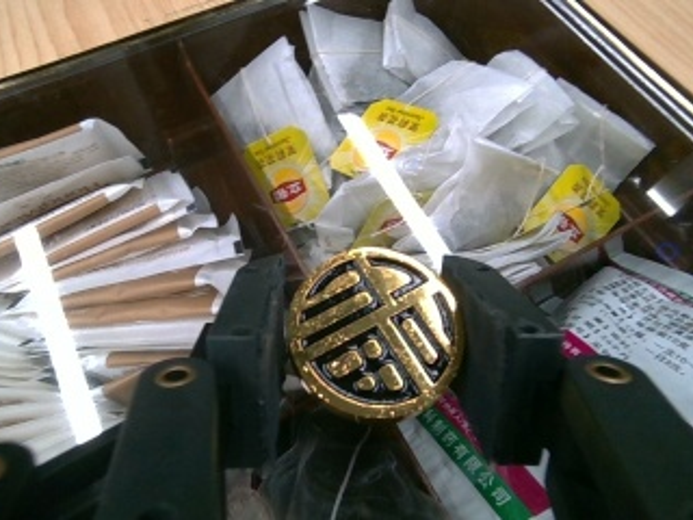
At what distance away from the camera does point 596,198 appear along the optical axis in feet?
0.541

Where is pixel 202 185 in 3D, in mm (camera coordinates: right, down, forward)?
(-55, -29, 177)

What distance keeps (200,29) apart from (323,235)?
0.084m

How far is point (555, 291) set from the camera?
14.4 cm

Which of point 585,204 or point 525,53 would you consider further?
point 525,53

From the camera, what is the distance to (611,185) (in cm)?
16.9

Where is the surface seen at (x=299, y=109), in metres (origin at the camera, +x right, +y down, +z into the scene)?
(-0.016, -0.051, 0.159)

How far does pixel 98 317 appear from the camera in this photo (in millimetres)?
124

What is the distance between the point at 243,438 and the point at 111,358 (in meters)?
0.057

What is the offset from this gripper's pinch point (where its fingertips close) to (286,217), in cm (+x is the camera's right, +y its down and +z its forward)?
(-2.4, -2.1, 5.0)

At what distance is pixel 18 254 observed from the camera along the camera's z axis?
0.454 feet

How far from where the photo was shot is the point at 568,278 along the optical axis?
14.5cm

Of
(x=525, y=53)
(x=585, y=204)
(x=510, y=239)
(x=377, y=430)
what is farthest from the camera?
(x=525, y=53)

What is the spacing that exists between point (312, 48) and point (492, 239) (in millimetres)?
92

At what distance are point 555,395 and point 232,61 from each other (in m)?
0.154

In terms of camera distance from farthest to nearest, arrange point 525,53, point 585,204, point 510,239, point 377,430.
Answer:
point 525,53
point 585,204
point 510,239
point 377,430

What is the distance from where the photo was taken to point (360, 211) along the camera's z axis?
0.137 meters

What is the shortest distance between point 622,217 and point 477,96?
0.227 feet

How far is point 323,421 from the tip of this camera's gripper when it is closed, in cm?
3.3

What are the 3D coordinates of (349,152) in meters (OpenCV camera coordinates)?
(0.001, -0.036, 0.158)

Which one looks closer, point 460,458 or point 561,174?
point 460,458

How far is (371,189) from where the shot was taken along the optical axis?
0.441 feet

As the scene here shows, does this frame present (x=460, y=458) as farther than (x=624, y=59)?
No

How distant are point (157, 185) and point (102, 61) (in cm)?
4.3

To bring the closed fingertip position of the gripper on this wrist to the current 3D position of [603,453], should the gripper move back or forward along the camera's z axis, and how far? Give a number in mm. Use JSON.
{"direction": "back", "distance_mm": 57}

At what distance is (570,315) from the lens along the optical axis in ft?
0.462

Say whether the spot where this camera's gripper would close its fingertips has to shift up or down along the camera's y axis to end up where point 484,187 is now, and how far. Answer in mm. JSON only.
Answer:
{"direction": "up", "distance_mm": 28}
